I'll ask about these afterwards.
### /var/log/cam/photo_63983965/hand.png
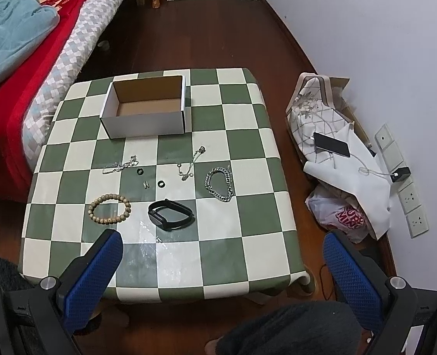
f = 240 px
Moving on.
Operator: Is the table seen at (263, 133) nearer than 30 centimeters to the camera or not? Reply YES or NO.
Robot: NO
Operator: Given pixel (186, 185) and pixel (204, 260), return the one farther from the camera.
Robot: pixel (186, 185)
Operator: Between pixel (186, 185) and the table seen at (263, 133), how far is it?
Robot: 21.9 centimeters
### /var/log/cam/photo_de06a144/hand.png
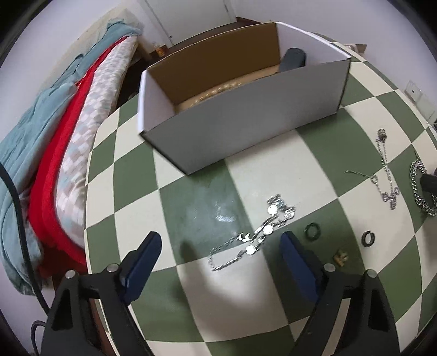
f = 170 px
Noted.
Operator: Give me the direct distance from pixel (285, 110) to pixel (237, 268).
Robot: 13.4 centimeters
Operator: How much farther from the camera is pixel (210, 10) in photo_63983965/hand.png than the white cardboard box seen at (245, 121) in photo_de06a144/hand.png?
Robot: 169.8 centimeters
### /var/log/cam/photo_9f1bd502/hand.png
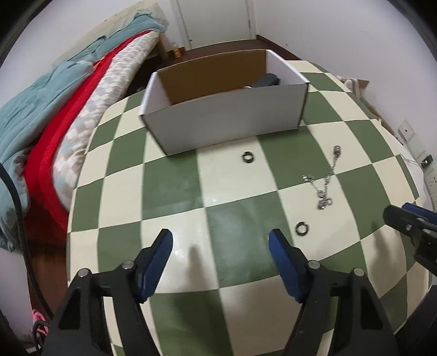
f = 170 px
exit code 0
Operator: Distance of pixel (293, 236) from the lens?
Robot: 14.3 centimeters
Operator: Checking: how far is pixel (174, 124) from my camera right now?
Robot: 16.4 centimeters
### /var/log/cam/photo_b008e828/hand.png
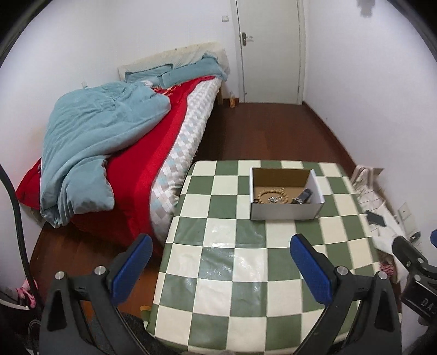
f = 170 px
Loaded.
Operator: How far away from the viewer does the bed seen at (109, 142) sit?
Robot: 54.5 centimeters
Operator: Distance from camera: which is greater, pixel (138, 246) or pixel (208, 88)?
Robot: pixel (208, 88)
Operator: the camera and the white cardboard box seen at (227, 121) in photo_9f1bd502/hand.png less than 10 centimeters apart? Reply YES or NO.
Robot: NO
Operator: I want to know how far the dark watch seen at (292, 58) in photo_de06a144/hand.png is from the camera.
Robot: 11.4 centimeters
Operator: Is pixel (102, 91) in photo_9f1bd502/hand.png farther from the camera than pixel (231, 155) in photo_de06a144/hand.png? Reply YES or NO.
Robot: YES
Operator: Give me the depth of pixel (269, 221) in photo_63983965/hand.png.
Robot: 43.7 centimeters
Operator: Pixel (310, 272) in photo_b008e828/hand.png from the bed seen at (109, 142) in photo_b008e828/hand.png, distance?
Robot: 71.7 centimeters
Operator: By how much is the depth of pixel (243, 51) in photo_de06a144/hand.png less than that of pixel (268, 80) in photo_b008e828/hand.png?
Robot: 176.2 centimeters
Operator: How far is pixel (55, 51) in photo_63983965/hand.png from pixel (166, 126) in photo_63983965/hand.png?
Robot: 63.7 centimeters
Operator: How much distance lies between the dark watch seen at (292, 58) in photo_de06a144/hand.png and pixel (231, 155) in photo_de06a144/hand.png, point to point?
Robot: 11.6 centimeters
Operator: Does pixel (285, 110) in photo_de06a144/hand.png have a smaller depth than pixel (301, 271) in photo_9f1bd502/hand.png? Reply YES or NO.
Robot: NO
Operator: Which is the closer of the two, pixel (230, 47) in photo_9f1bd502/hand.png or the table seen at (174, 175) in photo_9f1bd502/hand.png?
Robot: the table seen at (174, 175) in photo_9f1bd502/hand.png
